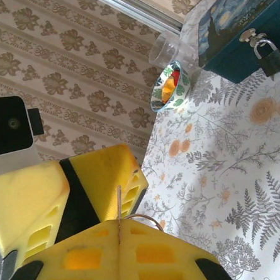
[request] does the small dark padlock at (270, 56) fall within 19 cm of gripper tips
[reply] no
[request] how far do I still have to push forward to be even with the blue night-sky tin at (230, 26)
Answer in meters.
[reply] 0.323 m
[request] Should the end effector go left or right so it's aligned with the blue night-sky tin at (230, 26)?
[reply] right
